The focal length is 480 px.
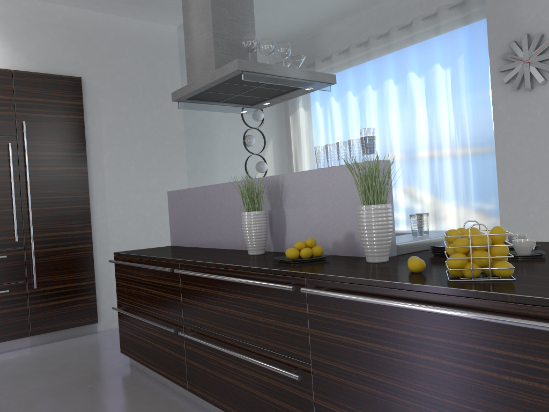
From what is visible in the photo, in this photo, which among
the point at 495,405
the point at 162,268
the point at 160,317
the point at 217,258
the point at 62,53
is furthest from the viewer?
the point at 62,53

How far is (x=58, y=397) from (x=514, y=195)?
13.7 ft

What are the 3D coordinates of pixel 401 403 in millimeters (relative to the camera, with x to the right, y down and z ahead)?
(410, 636, 1536)

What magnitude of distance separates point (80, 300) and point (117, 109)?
1947 mm

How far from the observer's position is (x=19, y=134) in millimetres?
4277

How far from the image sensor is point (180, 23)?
5.26 metres

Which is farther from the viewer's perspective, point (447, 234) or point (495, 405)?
point (447, 234)

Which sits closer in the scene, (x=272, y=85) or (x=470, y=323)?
(x=470, y=323)

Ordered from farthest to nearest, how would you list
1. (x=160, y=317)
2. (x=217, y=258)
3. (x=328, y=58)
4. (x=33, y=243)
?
(x=328, y=58), (x=33, y=243), (x=160, y=317), (x=217, y=258)

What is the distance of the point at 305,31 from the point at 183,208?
13.0ft

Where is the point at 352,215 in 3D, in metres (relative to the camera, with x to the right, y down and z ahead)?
(0.38, 0.05, 2.30)

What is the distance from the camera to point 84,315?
4.56 meters

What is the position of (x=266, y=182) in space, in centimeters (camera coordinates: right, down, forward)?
(-5, -14, 282)

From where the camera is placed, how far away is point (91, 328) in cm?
464

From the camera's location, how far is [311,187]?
251cm

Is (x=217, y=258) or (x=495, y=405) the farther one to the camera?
(x=217, y=258)

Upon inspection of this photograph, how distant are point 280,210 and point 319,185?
36cm

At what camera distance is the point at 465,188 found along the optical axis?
5001 millimetres

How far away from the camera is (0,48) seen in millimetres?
4263

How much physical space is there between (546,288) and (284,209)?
5.21ft

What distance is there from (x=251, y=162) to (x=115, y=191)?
2514mm

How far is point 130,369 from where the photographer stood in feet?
11.4

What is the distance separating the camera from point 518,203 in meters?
4.49
